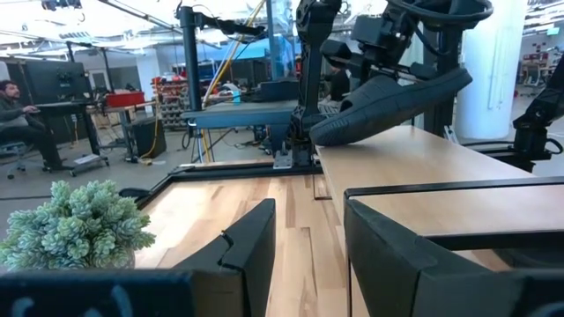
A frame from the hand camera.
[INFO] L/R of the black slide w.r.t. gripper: right
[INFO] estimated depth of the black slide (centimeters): 39.7
